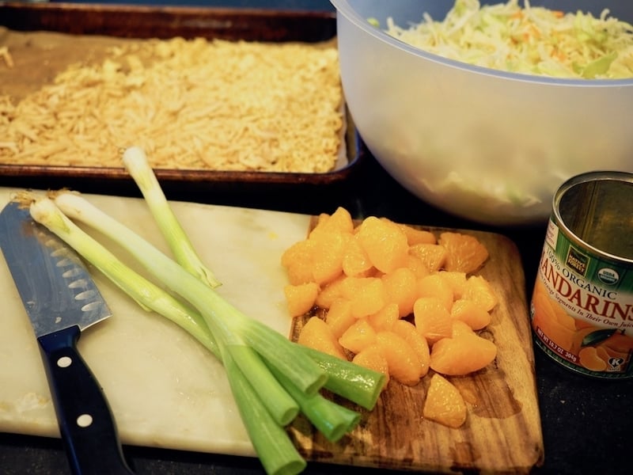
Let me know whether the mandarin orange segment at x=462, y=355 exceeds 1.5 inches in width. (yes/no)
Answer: No.
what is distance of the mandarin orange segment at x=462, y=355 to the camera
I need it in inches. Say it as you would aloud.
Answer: Twenty-one inches.
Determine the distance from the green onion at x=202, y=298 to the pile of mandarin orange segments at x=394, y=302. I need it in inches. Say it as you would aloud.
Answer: Four inches.
